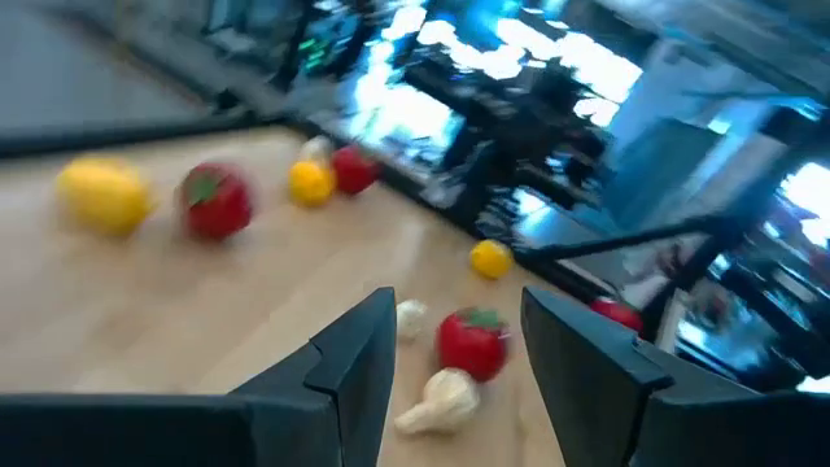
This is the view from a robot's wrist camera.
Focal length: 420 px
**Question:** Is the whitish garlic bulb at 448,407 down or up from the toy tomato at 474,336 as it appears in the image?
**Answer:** Down

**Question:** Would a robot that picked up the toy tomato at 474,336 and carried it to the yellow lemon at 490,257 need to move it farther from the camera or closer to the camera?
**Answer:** Farther

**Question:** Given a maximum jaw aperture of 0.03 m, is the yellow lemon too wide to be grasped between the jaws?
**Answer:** Yes

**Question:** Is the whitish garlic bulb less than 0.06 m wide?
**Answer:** Yes

